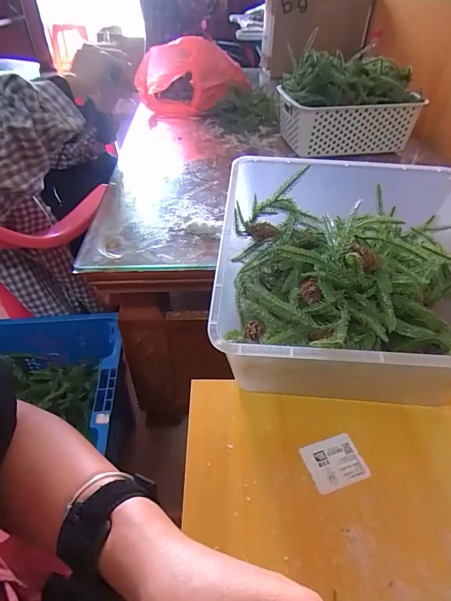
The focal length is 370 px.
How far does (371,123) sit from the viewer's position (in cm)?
84.8

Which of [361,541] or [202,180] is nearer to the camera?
[361,541]

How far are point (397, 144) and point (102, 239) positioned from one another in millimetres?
745

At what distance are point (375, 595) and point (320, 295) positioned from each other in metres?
0.258

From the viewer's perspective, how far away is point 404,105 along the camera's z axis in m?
0.829

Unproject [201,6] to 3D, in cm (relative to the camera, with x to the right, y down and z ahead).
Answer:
(-12.1, -150.3, 189.6)

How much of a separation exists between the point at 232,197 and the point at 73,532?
35.6 centimetres

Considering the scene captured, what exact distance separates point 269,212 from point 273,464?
27.5 cm

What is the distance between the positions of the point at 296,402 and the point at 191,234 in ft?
1.122

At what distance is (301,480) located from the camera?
0.371 metres

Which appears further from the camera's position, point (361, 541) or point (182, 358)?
point (182, 358)

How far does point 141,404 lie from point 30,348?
11.43 inches

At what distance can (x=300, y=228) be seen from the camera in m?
0.452

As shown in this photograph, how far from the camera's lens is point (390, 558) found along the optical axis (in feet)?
1.051

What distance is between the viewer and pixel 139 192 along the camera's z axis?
4.910 feet

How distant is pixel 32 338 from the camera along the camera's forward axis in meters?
0.847

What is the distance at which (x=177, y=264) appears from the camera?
582 millimetres

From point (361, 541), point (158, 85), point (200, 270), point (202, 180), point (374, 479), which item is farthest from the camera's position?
point (158, 85)

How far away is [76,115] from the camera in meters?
0.536

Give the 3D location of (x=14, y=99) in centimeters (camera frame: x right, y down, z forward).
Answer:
(-26.5, -25.3, 46.7)

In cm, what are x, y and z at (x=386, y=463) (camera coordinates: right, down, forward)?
(16.6, 16.8, 38.1)

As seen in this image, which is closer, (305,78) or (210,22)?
(305,78)

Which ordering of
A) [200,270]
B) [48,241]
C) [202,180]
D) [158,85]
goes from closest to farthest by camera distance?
[200,270]
[48,241]
[202,180]
[158,85]
